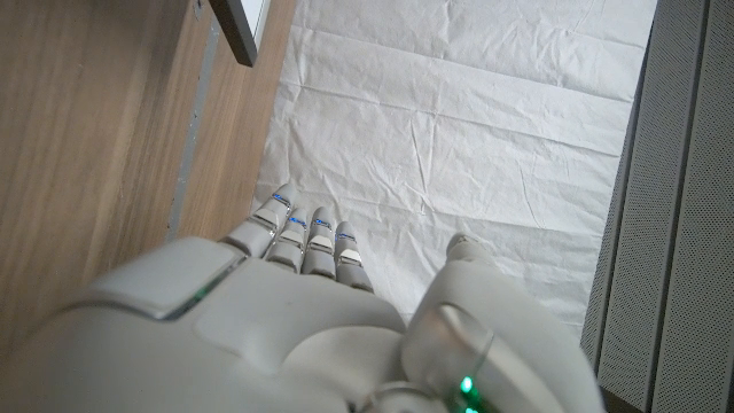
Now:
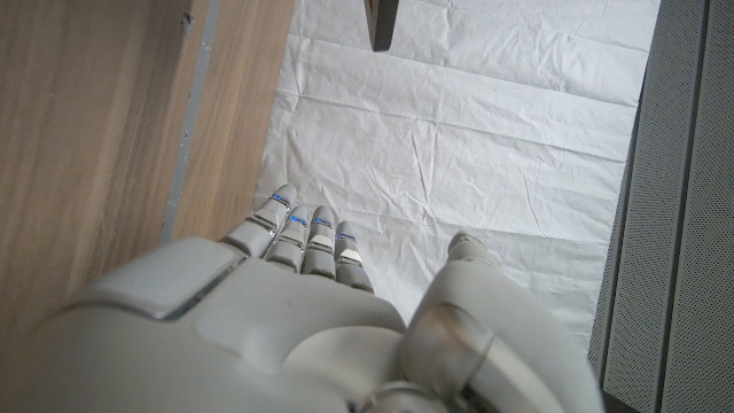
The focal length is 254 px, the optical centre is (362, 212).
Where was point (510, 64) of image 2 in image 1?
[509, 58]
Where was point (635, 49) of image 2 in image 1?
[632, 46]
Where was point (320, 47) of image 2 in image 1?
[322, 38]
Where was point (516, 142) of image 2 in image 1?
[513, 135]
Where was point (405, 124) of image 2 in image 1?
[404, 115]
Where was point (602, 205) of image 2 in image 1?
[596, 198]
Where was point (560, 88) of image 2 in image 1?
[557, 83]
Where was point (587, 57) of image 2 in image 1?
[585, 53]
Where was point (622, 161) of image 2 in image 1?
[616, 155]
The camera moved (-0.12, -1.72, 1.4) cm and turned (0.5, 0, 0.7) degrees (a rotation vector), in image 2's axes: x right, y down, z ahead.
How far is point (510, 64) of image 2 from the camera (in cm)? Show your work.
In image 1: (509, 58)
Lens distortion: small, but non-square pixels can throw off triangulation
Estimated depth ≈ 56.5 cm
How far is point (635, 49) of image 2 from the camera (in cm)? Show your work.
In image 1: (632, 46)
Lens distortion: small, but non-square pixels can throw off triangulation
Estimated depth ≈ 60.3 cm
